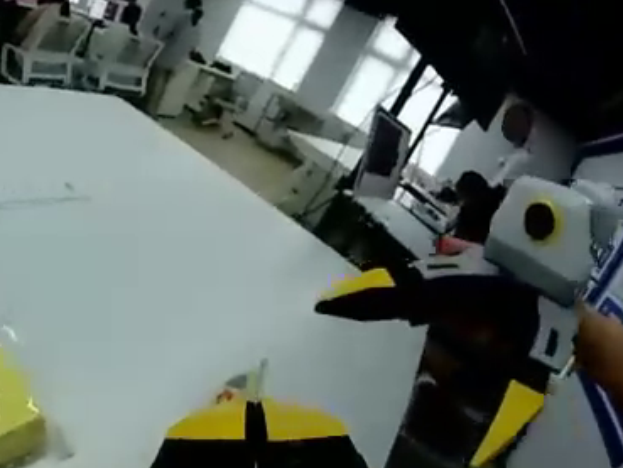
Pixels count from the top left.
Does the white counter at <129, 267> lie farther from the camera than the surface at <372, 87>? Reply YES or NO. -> NO.
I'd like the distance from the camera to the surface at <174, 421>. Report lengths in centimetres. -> 27.7
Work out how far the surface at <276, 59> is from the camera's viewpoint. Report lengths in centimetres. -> 503.6
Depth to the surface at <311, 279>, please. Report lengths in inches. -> 26.1
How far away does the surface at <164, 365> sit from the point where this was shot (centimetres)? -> 32.4
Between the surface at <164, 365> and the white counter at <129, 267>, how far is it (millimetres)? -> 155
